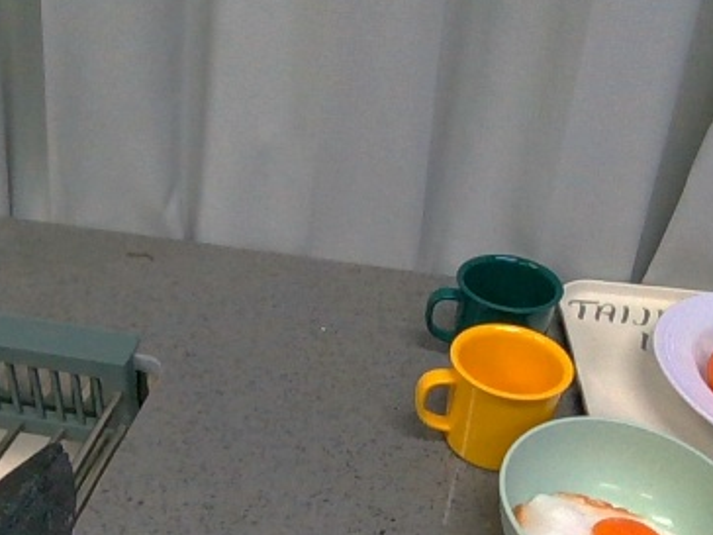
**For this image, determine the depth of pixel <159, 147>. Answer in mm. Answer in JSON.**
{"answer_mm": 692}

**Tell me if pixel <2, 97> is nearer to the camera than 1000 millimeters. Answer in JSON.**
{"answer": true}

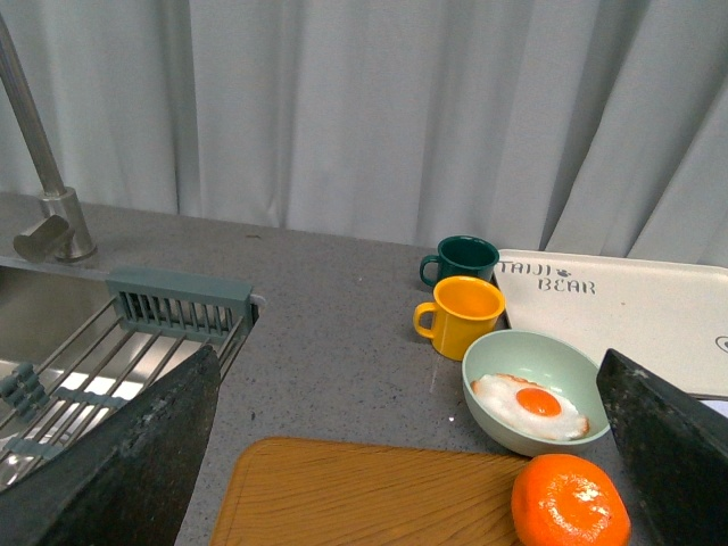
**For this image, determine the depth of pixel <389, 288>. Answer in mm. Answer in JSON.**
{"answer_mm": 605}

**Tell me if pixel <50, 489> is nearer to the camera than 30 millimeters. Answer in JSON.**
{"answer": false}

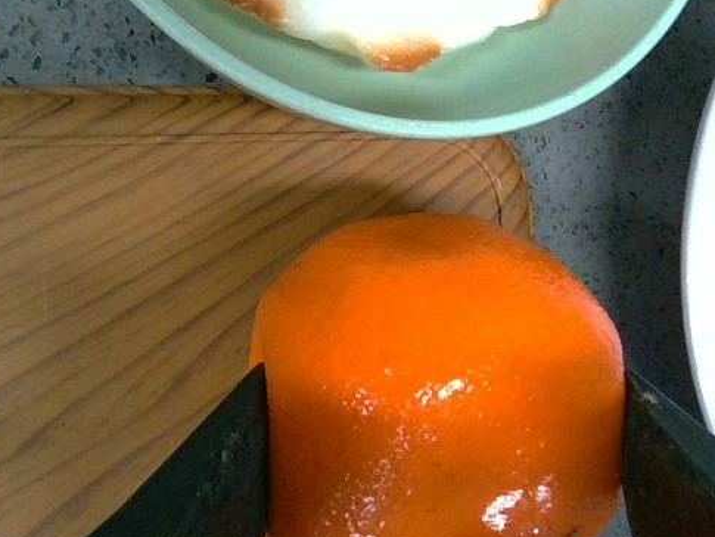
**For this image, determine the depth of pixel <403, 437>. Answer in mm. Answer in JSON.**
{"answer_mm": 81}

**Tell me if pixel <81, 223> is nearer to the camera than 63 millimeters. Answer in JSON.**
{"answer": false}

